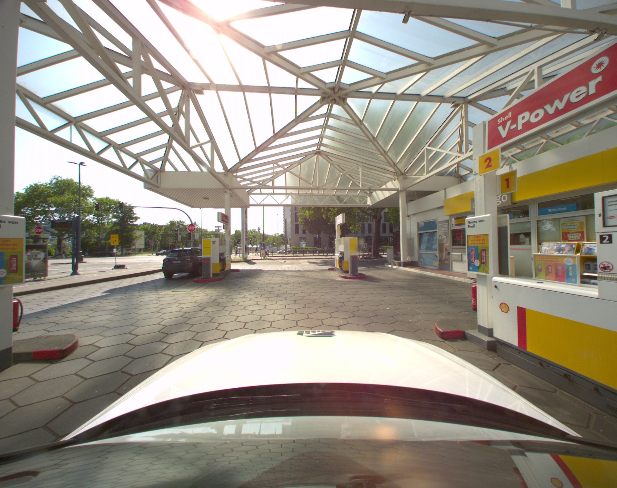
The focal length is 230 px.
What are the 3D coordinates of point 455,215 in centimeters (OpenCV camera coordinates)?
(702, -131, 1136)

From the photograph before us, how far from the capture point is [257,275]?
11.9 meters

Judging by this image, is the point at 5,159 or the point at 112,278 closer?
the point at 5,159

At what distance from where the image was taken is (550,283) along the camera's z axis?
102 inches

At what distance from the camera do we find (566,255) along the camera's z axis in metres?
2.54

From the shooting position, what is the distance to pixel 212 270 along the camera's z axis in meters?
10.5

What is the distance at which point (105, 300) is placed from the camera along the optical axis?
6.70 m

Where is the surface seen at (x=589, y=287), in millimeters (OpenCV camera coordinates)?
(2541, 405, 2122)

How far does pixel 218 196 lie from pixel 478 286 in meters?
15.5

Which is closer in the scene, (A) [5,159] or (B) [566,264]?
(B) [566,264]

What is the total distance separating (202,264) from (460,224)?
13743 millimetres

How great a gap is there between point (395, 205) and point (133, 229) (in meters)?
70.3

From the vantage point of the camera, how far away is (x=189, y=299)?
6545 millimetres

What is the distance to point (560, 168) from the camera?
670cm

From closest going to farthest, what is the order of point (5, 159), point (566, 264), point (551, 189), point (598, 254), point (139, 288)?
point (598, 254) < point (566, 264) < point (5, 159) < point (551, 189) < point (139, 288)

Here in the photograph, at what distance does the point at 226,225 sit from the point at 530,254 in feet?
44.0

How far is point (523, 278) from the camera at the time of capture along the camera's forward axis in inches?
113

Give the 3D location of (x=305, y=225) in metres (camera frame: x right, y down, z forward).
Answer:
(-1.90, -4.73, 62.75)

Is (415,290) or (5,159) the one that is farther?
(415,290)

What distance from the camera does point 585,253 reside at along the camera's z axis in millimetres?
2183

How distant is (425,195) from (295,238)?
205 feet

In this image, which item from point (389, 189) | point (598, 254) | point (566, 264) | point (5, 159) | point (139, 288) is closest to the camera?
point (598, 254)

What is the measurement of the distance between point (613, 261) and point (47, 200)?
3181 inches
